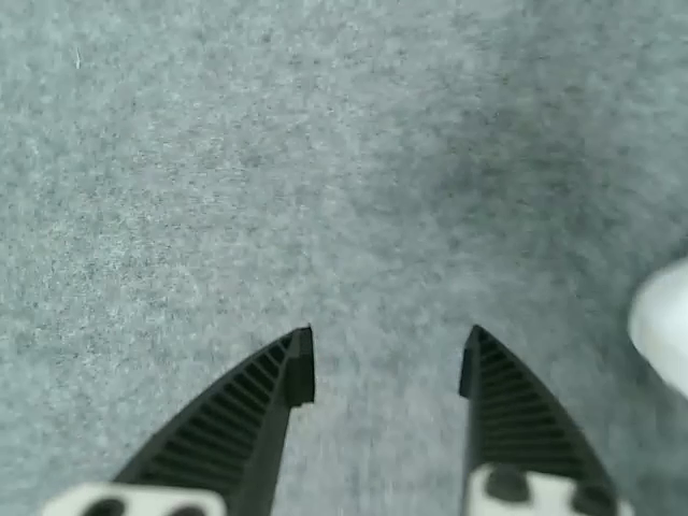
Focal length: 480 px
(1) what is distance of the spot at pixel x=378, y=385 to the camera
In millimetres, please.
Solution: 243
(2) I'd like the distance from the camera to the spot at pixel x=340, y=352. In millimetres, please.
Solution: 246
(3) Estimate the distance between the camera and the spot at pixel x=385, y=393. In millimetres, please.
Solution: 243
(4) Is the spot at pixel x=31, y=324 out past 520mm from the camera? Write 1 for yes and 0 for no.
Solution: 0
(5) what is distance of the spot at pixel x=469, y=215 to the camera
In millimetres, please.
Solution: 241
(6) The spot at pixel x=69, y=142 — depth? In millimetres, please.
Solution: 271
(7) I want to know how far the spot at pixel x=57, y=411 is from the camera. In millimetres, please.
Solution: 267
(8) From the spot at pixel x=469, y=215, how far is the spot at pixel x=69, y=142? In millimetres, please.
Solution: 221
